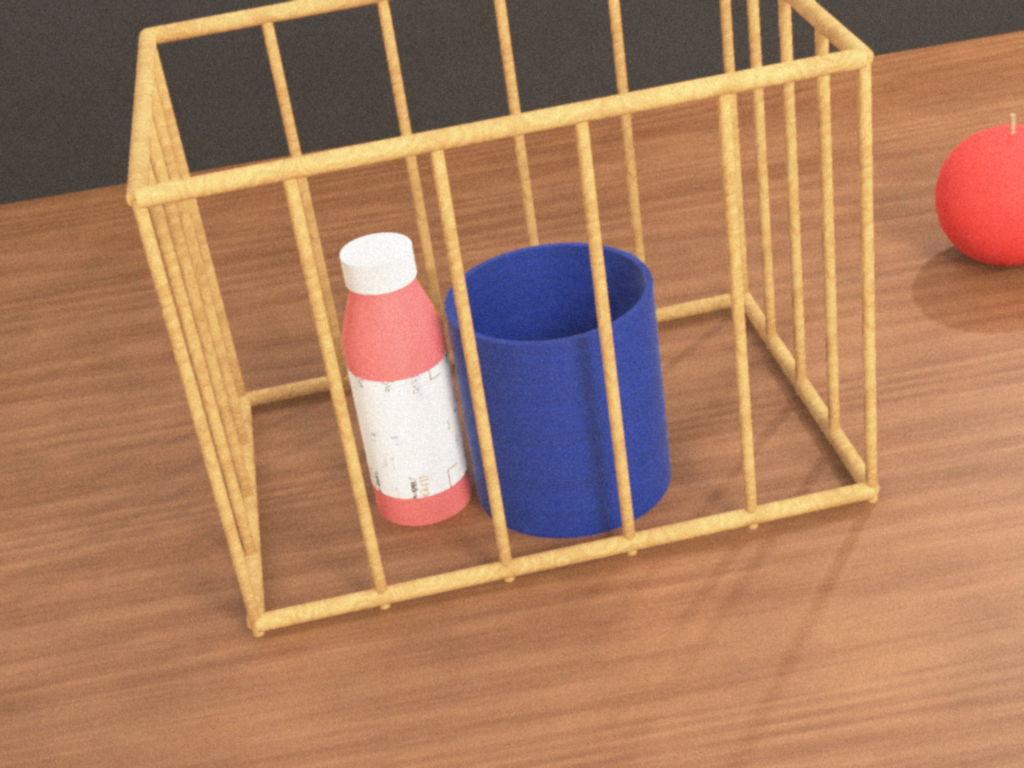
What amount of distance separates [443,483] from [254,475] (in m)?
0.10

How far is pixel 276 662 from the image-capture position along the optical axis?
2.099 feet

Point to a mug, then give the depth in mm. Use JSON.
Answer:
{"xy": [563, 387], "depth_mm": 644}

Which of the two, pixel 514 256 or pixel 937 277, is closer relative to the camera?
pixel 514 256

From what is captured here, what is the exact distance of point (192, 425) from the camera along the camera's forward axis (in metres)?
0.81

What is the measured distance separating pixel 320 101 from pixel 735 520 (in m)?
0.69

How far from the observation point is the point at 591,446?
26.00 inches

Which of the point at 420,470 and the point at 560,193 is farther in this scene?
the point at 560,193

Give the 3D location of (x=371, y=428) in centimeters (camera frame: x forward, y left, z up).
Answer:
(68.5, 6.0, -1.9)

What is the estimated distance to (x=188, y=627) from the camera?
0.67 metres

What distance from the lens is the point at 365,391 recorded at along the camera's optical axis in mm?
675

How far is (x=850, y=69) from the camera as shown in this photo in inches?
22.61

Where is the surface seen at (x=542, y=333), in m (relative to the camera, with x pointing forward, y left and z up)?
(0.728, -0.014, 0.023)

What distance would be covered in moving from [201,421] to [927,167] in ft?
1.71

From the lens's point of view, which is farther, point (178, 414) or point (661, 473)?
point (178, 414)

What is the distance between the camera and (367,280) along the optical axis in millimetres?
650

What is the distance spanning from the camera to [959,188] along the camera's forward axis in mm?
804

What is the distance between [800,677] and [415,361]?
0.665ft
